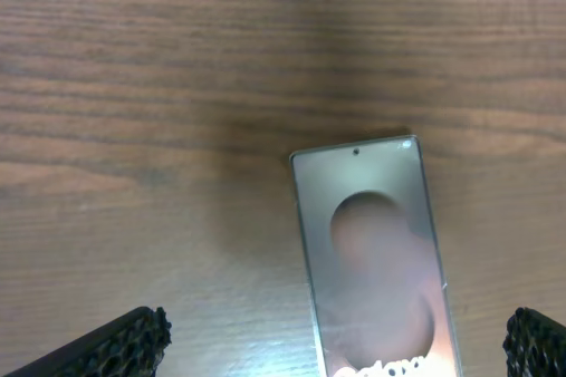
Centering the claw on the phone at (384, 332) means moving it 0.028 meters right and 0.089 meters down.
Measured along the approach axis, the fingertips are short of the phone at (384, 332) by 0.085 meters.
